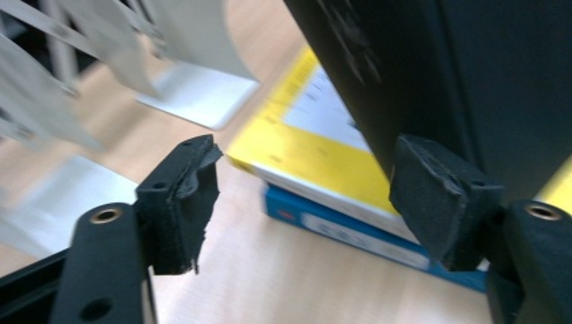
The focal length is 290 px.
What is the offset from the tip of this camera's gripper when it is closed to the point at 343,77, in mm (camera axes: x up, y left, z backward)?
(38, -14, -12)

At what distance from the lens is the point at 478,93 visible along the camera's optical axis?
0.107 metres

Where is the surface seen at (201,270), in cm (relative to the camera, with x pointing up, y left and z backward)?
(-8.2, 6.4, -22.1)

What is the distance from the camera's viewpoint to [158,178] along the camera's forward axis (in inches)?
2.97

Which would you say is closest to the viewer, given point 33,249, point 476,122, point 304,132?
point 476,122

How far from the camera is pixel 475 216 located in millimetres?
70

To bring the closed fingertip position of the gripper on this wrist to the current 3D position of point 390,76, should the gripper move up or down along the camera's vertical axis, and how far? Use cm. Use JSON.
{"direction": "up", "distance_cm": 3.4}

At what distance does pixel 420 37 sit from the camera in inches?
3.74

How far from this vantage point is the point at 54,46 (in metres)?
0.283

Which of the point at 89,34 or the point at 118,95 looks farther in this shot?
the point at 118,95

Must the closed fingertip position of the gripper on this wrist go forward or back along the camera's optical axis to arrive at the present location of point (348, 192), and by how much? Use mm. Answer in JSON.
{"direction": "forward", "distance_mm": 62}

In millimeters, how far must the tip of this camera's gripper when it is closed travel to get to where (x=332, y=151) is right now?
84

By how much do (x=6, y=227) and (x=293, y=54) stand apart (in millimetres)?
349

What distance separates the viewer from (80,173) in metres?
0.295

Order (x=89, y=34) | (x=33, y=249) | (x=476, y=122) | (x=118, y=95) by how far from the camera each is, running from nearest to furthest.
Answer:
1. (x=476, y=122)
2. (x=33, y=249)
3. (x=89, y=34)
4. (x=118, y=95)

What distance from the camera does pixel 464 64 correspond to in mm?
101

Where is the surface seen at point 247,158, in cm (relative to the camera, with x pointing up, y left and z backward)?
(0.2, 2.6, -19.5)

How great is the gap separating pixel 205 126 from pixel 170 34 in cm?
14.2

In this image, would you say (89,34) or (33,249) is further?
(89,34)

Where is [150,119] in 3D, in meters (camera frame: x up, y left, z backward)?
(0.049, 0.155, -0.333)

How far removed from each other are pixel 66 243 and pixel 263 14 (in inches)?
15.35

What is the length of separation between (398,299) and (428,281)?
24 mm

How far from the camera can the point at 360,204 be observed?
0.169m

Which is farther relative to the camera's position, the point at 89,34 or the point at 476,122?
the point at 89,34

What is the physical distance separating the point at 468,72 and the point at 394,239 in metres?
0.118

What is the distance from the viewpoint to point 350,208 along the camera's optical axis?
6.92 inches

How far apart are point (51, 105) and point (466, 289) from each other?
371mm
